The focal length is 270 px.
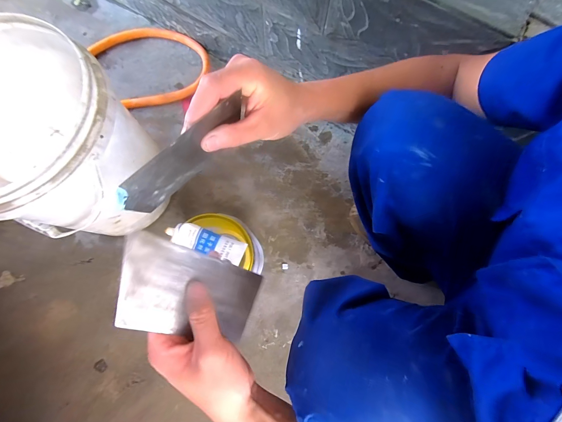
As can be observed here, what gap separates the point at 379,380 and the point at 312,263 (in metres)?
0.438

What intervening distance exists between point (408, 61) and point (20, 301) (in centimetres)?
89.1

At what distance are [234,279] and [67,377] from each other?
2.005ft

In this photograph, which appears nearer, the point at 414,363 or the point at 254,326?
the point at 414,363

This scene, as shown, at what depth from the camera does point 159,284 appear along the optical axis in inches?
9.23

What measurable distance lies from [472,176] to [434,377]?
177 millimetres

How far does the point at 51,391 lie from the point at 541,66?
3.163 feet

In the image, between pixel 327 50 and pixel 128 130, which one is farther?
pixel 327 50

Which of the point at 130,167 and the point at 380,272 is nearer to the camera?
the point at 130,167

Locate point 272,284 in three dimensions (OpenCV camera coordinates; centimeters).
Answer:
(-1.9, 17.0, 63.0)

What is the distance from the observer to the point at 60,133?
0.616m

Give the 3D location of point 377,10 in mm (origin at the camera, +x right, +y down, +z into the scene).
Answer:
(149, -308, 420)

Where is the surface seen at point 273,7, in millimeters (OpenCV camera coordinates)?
(-14, -398, 535)

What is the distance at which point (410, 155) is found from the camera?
24.7 centimetres

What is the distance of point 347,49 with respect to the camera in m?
0.519

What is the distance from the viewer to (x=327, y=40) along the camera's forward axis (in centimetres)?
52.8

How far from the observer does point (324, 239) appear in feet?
2.163

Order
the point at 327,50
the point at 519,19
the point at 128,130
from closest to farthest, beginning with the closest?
the point at 519,19 → the point at 128,130 → the point at 327,50

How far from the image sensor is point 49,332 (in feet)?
2.042

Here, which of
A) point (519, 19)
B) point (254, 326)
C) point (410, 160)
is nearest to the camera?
point (410, 160)

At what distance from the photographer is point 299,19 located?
0.521 meters

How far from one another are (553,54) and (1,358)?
3.332 ft

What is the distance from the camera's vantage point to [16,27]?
1.348 feet
